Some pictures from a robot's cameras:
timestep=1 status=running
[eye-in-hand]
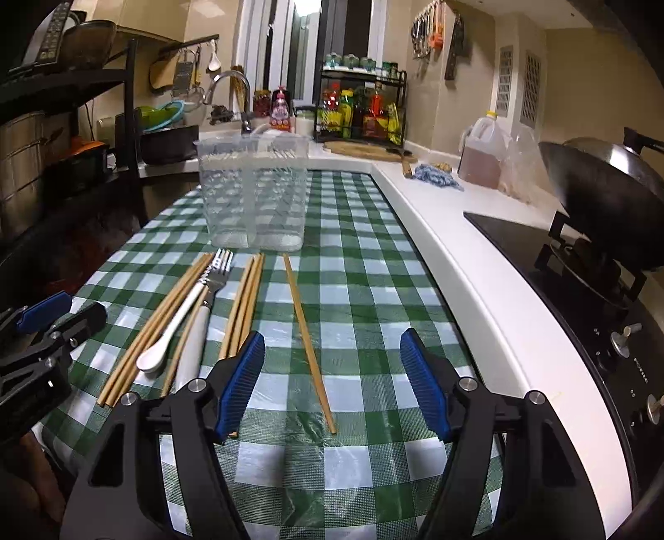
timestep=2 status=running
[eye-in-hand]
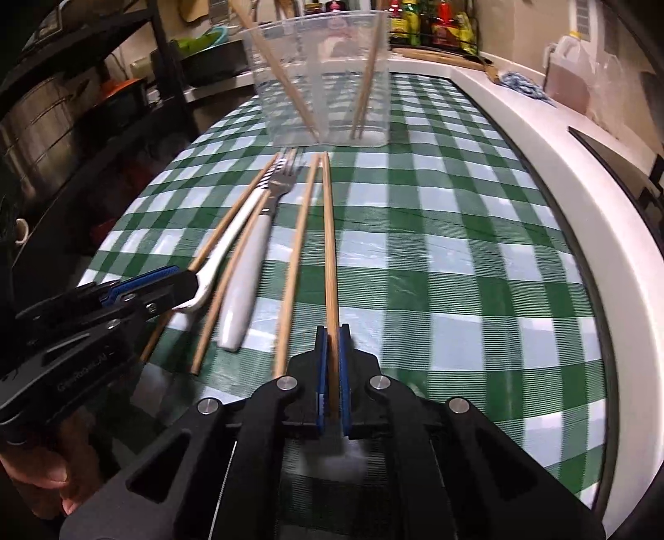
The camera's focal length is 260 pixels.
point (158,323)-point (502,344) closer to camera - Point (502,344)
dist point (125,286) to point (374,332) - 0.145 m
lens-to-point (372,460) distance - 0.090 m
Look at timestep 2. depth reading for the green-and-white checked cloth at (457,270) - 0.145 m
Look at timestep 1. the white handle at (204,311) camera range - 0.220 m
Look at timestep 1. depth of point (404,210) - 0.398 m
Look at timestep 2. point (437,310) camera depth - 0.131 m
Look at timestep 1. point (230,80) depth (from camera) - 0.952 m
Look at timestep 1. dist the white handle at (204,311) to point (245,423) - 0.115 m
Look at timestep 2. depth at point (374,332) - 0.129 m
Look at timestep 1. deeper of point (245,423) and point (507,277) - Point (507,277)
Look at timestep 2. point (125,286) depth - 0.112 m
